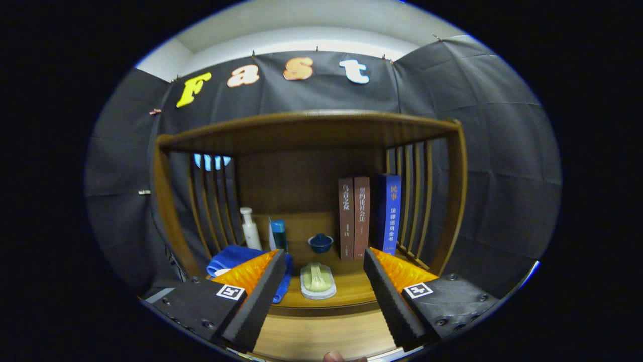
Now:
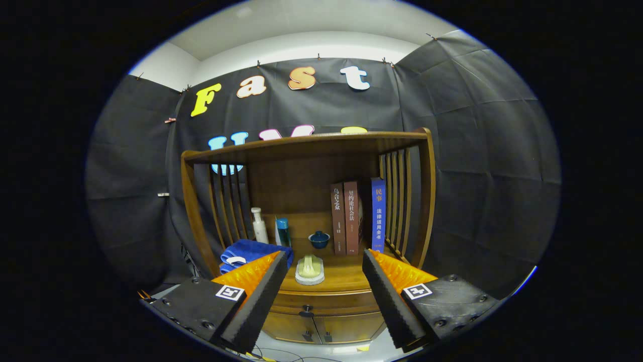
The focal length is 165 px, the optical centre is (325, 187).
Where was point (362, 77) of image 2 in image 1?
[362, 71]
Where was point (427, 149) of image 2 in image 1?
[457, 141]
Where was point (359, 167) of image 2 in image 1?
[365, 162]
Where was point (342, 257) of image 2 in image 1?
[349, 262]
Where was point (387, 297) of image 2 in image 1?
on the gripper
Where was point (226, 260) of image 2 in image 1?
[213, 273]
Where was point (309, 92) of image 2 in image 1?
[305, 83]
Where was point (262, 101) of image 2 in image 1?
[254, 91]
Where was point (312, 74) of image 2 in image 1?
[310, 65]
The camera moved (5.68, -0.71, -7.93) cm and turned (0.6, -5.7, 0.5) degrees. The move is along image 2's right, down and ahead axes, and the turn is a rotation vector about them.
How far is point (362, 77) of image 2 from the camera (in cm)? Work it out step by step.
In image 1: (362, 71)
Lens distortion: too large to triangulate
Depth: about 88.5 cm
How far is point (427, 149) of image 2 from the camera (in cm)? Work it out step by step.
In image 1: (457, 141)
Lens distortion: too large to triangulate
Depth: about 26.8 cm
